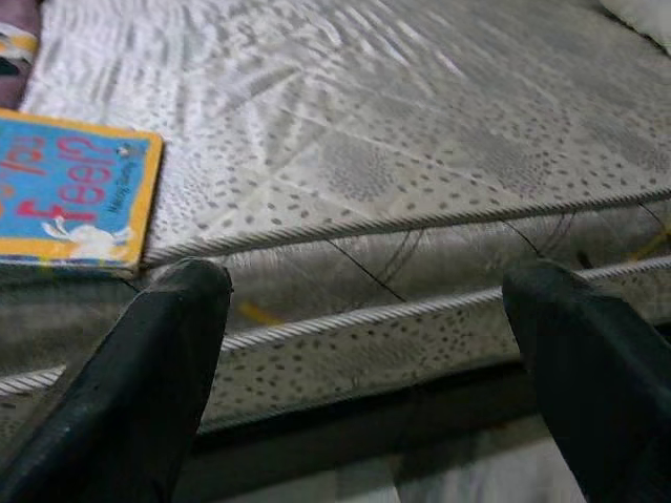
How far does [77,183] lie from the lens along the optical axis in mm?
298

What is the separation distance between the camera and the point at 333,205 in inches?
13.05

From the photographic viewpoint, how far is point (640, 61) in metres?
0.648

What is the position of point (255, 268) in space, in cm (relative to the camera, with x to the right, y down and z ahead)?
(-5.5, 1.2, 29.4)

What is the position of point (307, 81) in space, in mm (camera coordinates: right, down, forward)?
(-32, -191, 478)

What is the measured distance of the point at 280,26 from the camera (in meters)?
0.597

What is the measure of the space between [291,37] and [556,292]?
1.909 feet

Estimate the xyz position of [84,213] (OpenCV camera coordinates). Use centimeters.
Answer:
(-16.4, -2.5, 27.9)

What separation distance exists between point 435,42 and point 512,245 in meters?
0.393

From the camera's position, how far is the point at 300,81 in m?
0.476

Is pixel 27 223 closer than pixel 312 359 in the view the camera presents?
Yes

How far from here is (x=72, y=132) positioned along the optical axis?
13.35 inches

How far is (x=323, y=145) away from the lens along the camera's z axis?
0.388m

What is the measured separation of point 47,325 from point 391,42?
0.536 m

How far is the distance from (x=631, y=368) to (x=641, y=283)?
0.444 m

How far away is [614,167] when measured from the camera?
1.354 feet

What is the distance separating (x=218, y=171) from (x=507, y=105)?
33.6 cm

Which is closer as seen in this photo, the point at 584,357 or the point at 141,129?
the point at 584,357

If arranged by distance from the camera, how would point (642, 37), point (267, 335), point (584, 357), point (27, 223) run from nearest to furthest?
point (584, 357) → point (27, 223) → point (267, 335) → point (642, 37)

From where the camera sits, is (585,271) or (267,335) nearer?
(267,335)

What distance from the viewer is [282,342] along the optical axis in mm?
324

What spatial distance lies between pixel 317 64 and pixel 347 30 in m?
0.134

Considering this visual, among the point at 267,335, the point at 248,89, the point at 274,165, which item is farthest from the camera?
the point at 248,89
